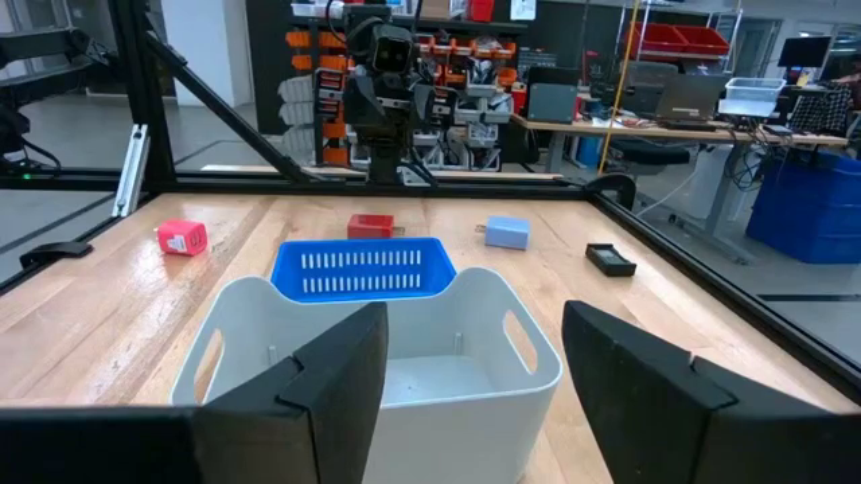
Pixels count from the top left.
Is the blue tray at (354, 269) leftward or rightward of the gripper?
Left.

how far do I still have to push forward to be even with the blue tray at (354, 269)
About 11.5 inches.

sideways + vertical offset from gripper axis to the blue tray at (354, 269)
Left 3.4 inches; down 4.5 inches.

